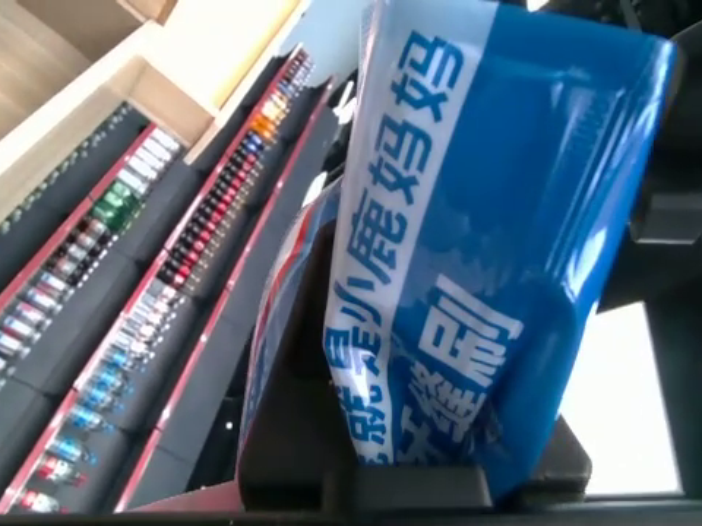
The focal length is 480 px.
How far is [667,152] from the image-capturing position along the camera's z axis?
199mm

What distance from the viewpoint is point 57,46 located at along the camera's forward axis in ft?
2.682

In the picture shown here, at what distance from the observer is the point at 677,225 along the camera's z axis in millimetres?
195

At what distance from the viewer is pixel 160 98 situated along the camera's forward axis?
0.920 m

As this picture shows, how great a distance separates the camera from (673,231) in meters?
0.197
